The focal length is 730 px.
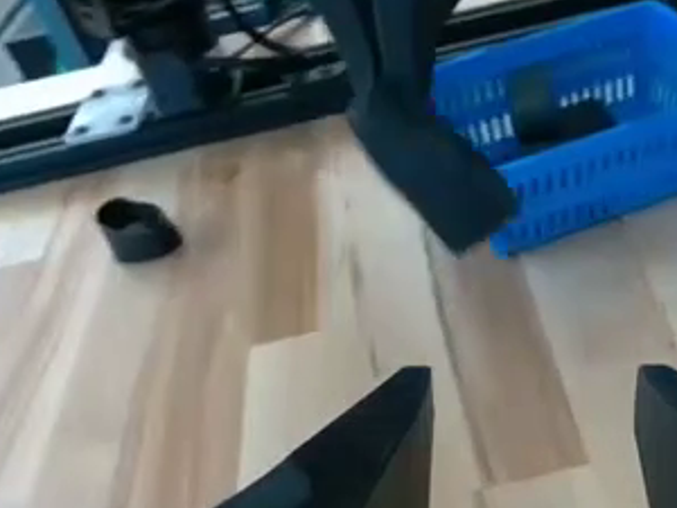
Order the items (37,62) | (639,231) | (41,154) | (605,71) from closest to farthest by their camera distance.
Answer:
(639,231)
(605,71)
(41,154)
(37,62)

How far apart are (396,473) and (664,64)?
0.371 metres

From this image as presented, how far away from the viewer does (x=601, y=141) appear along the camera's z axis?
11.94 inches

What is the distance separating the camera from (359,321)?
34.1 centimetres

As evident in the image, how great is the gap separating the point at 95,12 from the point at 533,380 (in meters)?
0.362

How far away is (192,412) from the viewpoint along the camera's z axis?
32.8 centimetres

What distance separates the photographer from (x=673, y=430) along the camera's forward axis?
82mm

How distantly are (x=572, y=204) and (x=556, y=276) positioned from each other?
0.034m

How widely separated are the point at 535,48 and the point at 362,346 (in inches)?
7.49

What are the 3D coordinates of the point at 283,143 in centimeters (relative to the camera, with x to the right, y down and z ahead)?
(-3.3, -7.1, 49.0)

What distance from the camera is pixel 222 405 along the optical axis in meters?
0.326

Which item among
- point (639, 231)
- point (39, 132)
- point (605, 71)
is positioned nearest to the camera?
point (639, 231)

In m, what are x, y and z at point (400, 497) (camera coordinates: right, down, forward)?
(0.007, 0.026, 0.079)

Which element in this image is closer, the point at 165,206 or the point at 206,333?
the point at 206,333

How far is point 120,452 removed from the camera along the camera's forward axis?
32.2 cm

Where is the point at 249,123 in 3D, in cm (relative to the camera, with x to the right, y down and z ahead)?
(-5.6, -8.6, 50.4)

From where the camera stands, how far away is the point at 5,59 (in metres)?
3.457

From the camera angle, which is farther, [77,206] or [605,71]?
[77,206]

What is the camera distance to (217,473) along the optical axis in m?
0.298

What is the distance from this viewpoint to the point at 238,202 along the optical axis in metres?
0.448

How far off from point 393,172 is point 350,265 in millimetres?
201

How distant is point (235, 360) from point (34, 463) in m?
0.091

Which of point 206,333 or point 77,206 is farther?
point 77,206
